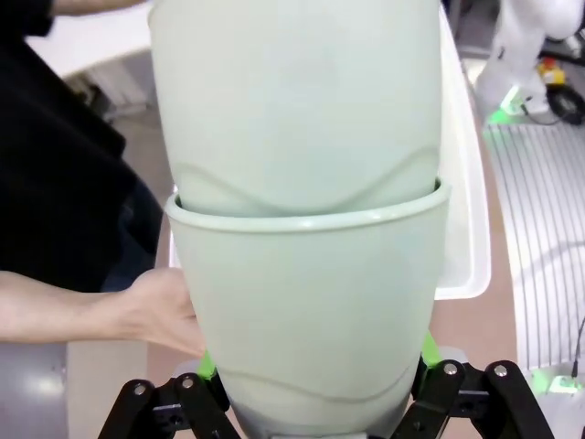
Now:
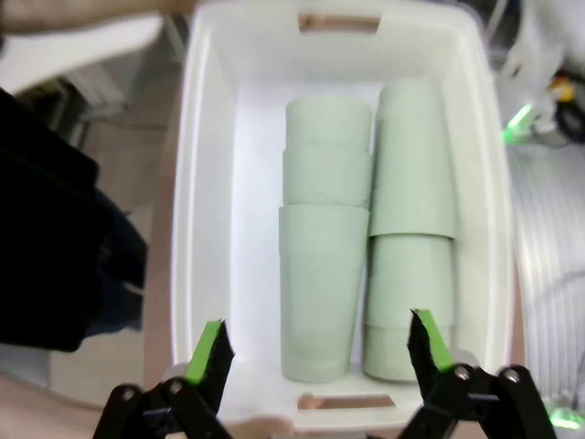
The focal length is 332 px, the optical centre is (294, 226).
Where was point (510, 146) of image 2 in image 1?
[503, 125]
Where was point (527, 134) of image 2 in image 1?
[520, 114]
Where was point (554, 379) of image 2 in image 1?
[553, 346]
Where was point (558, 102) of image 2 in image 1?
[549, 85]
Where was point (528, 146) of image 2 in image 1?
[521, 125]
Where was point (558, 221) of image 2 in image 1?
[552, 194]
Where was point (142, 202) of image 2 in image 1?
[162, 194]
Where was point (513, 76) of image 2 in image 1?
[499, 58]
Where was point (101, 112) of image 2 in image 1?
[125, 111]
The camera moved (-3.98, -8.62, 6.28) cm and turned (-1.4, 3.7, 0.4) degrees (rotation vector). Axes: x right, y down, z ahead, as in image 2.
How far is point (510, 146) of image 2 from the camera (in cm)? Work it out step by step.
Same point in image 1: (503, 125)
Lens distortion: too large to triangulate
Estimated depth ≈ 66.9 cm
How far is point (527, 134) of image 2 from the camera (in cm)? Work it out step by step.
Same point in image 1: (520, 114)
Lens distortion: too large to triangulate
Estimated depth ≈ 66.0 cm
